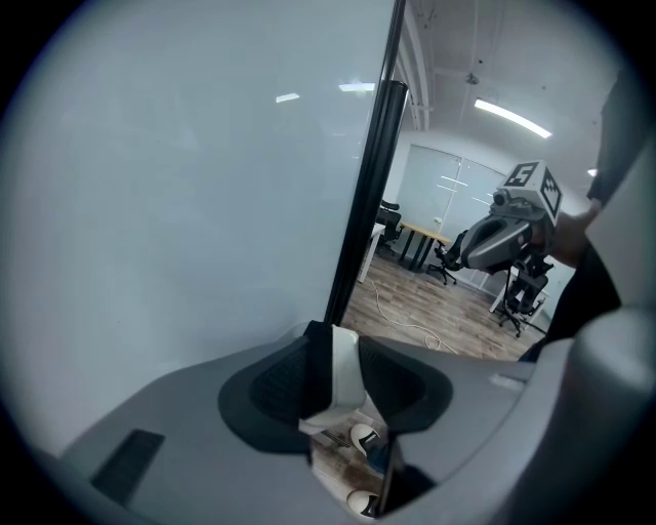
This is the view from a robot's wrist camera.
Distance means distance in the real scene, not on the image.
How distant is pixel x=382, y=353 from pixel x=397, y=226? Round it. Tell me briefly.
approx 311 centimetres
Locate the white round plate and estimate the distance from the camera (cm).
I don't see a white round plate.
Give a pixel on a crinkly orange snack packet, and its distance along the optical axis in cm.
There isn't a crinkly orange snack packet in this view.
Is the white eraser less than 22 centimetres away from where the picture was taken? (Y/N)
Y.
